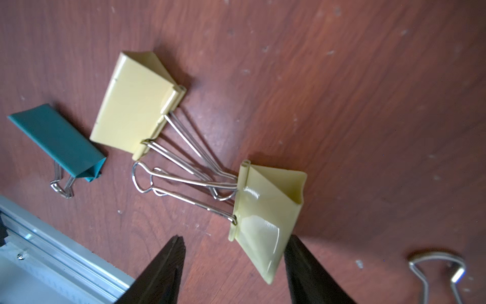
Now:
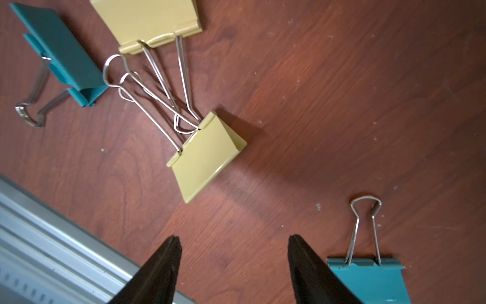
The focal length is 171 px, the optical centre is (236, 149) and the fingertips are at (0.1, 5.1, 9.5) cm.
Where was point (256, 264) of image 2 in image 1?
out of view
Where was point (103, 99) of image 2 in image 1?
[105, 170]
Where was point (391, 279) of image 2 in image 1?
out of view
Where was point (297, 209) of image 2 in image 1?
[328, 266]
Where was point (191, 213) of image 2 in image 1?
[210, 265]
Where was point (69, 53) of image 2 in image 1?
[68, 148]
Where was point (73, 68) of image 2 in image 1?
[72, 161]
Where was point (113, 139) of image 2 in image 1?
[124, 202]
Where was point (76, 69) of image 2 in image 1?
[75, 160]
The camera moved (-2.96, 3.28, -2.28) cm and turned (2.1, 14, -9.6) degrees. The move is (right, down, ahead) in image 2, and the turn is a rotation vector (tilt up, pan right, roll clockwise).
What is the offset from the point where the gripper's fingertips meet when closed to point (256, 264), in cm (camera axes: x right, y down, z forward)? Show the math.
Same point in image 1: out of view, so can't triangulate
Depth by eye ≈ 15.6 cm
Right of the camera ≈ 1.9 cm
Down from the camera ≈ 9.8 cm
From the fingertips = (right, down, depth) - fingertips = (1.9, 9.8, 15.6) - (0.1, 5.1, 9.5) = (1.8, 4.7, 6.1) cm
Would closing now pinch that exact spot? no
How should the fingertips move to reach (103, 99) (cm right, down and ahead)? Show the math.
Same point in image 1: (105, 170)
Lens distortion: small
Corrected for the turn = (105, 170) rotated by (-2.1, -14, 9.6) degrees = (18, 151)
Shift in x = 18 - 103 = -85 px
Pixels from centre = 18 - 236 = -218 px
Depth = (focal length * move right - pixels from centre * move ahead) / shift = (171 * (-2.96) - (-218) * (-2.28)) / (-85) = (-506.16 - 497.04) / (-85) = -1003.2 / (-85) = 11.8 cm
Right of the camera ≈ -9.2 cm
Down from the camera ≈ -3.2 cm
From the fingertips = (right, down, depth) - fingertips = (-9.2, -3.2, 11.8) - (0.1, 5.1, 9.5) = (-9.3, -8.3, 2.3) cm
Would closing now pinch that exact spot? no
